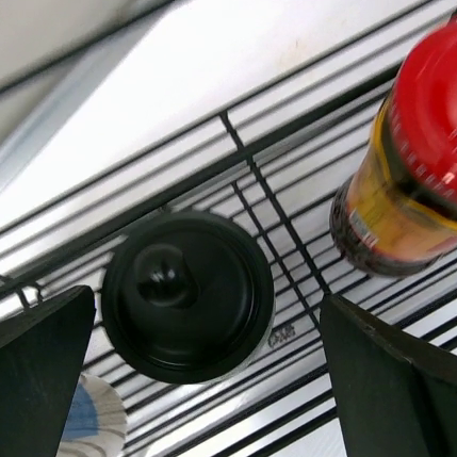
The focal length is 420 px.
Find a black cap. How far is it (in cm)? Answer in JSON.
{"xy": [186, 295], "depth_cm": 12.8}
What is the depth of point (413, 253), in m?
0.188
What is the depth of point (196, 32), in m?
0.452
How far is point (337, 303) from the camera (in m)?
0.130
